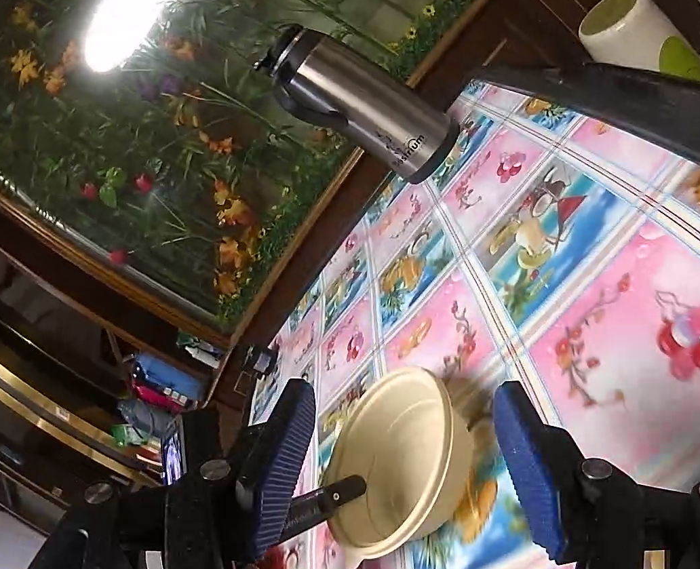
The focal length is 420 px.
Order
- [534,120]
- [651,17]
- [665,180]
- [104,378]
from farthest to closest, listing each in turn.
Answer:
[104,378], [651,17], [534,120], [665,180]

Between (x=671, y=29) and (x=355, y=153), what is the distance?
111.4cm

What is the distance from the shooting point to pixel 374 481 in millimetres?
314

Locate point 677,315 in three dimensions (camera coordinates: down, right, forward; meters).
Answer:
(0.017, 0.168, 0.167)

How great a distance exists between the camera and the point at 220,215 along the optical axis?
60.11 inches

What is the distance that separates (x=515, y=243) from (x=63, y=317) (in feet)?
11.68

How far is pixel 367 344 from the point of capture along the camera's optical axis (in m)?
0.50

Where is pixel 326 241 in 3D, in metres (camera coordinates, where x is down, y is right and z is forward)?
(-0.157, -0.087, 1.542)

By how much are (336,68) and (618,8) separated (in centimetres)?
92.8

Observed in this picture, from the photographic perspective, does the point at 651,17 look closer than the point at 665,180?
No

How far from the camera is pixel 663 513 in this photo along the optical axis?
0.06m

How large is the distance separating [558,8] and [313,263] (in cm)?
129.0

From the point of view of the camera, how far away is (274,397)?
2.419 feet

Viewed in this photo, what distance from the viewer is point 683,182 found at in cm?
19.4

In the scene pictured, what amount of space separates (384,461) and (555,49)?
4.752 feet

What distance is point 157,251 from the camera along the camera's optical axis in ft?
5.40

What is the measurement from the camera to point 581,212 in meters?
0.28

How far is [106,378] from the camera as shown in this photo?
224.3cm

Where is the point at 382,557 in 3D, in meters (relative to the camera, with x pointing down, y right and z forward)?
(0.212, 0.019, 0.274)

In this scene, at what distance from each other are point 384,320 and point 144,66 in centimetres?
138.6

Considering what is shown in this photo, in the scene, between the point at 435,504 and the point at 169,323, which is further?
the point at 169,323

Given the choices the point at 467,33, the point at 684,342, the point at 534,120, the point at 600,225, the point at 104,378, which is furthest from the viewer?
the point at 104,378

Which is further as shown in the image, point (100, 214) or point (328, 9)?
point (100, 214)
